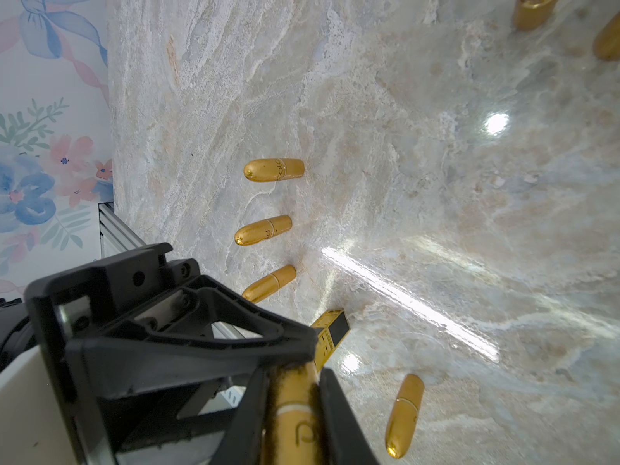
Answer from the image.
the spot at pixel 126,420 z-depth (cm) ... 9.9
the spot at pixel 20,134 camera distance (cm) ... 43.4
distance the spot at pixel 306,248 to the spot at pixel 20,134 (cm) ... 55.9
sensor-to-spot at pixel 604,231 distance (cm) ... 16.5
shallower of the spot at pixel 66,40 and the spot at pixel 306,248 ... spot at pixel 306,248
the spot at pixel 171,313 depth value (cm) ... 11.8
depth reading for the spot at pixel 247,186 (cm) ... 31.4
